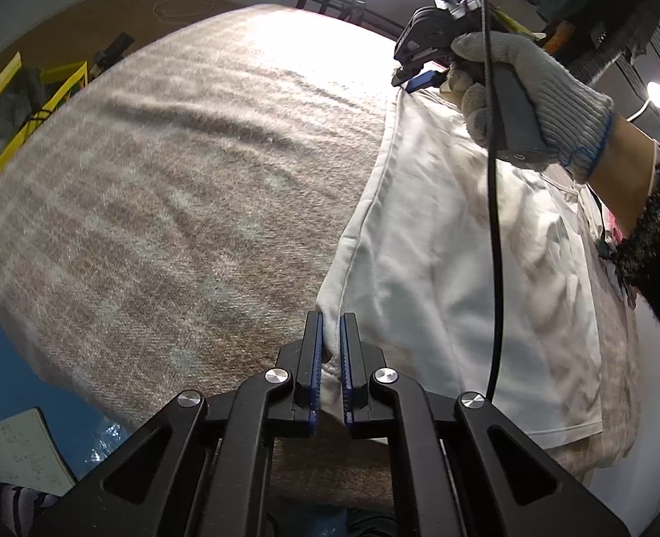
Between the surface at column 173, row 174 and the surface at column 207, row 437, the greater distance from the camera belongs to the surface at column 173, row 174.
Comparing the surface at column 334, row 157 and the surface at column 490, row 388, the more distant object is the surface at column 334, row 157.
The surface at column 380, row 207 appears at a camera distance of 181 millimeters.
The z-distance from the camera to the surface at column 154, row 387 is 106 millimeters.
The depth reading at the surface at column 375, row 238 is 168 millimeters.
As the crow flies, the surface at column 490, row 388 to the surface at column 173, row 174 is 247 millimeters.
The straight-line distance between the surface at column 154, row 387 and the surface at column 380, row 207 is 169 millimeters.
